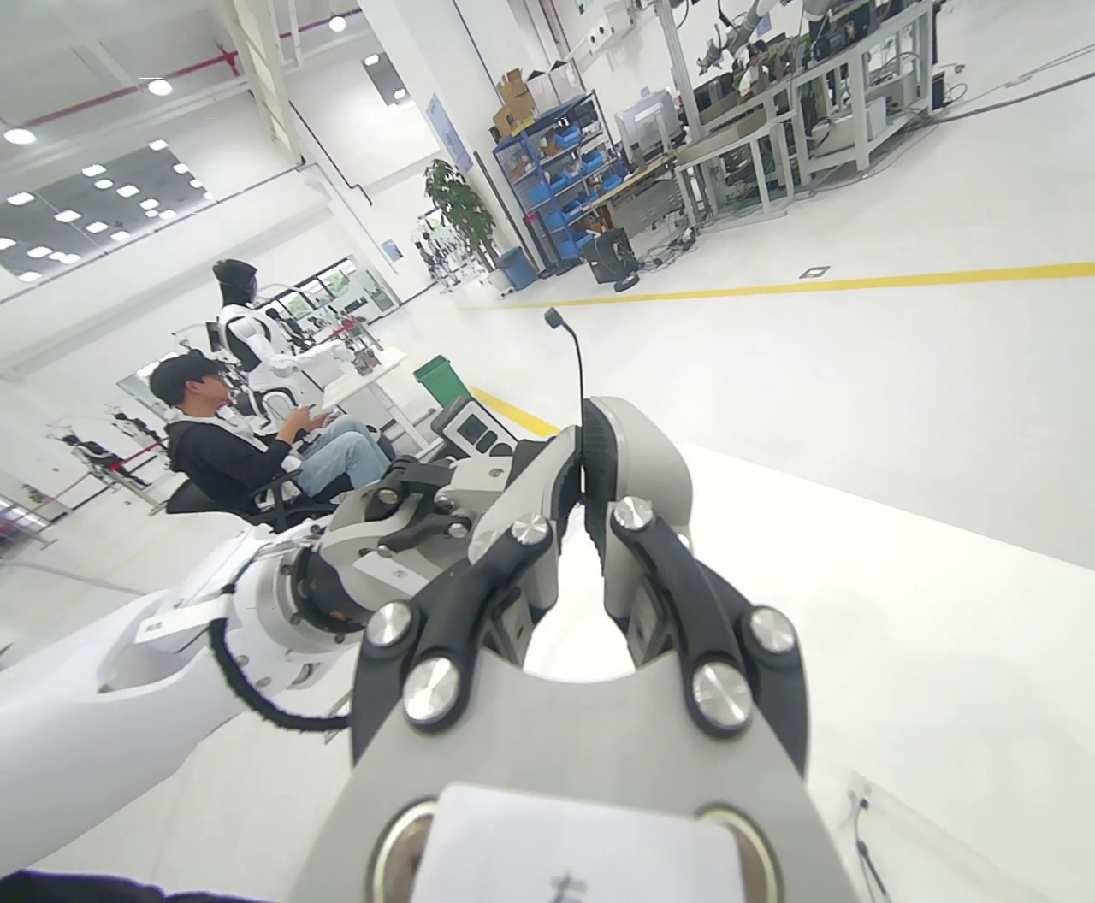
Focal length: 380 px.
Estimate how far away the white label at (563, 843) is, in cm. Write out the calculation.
Physical span ≈ 3.5 cm
Endpoints: (428, 843), (735, 843)
Span in the image = 735 - 428 = 307 px
Distance = focal length * physical span / span in the image = 380 * 3.5 / 307 = 4.3 cm
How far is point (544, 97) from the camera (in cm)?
407.8
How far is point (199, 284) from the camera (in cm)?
481.0
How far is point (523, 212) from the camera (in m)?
4.723
